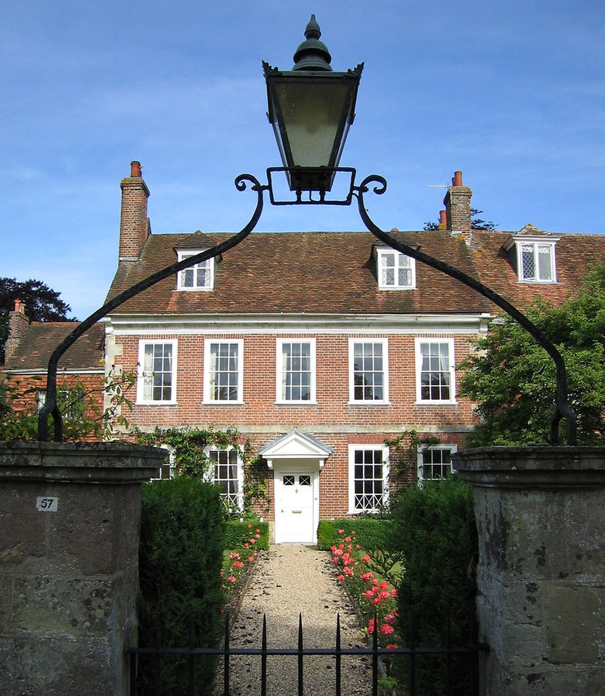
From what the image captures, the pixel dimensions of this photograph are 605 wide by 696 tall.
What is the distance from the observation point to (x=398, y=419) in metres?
19.3

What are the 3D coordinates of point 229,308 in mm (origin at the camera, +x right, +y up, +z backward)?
(-2190, 1180, -19766)

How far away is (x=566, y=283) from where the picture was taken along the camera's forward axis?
21.4 m

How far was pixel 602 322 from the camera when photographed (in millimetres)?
13508

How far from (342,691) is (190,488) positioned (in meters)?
3.29

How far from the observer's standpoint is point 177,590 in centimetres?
392

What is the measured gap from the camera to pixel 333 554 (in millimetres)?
16078

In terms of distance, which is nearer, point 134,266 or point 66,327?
point 134,266

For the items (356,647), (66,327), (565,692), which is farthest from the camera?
(66,327)

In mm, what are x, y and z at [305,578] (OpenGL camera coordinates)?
(67, -4528, -12930)

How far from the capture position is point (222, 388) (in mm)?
19562

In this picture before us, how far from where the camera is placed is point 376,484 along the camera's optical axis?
19.2 meters

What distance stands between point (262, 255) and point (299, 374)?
16.6 feet

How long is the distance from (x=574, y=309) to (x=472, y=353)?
5.36 m

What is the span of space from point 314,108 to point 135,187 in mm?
20065

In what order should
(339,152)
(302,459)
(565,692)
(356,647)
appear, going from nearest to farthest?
(565,692), (339,152), (356,647), (302,459)

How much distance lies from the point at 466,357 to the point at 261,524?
7.58m

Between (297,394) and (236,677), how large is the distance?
12.7m

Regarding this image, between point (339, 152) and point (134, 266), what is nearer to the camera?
point (339, 152)

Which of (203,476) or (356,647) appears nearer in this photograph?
(356,647)

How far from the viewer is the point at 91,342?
1104 inches

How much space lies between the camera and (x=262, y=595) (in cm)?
1123

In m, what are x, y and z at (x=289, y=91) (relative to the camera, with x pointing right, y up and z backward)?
(-0.06, 1.24, -3.19)
